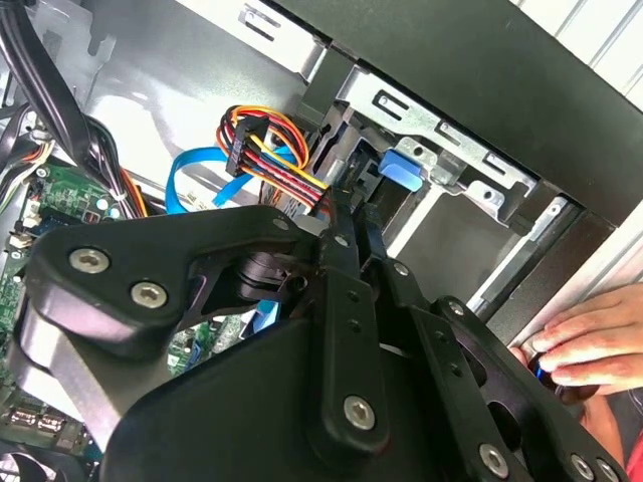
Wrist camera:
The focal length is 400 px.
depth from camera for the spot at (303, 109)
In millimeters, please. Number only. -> 127
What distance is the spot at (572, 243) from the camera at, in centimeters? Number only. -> 15.5
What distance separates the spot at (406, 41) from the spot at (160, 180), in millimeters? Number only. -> 238
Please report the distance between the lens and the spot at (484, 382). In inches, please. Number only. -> 4.2
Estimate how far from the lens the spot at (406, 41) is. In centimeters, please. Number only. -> 11.7
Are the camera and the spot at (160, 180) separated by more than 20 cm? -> Yep.
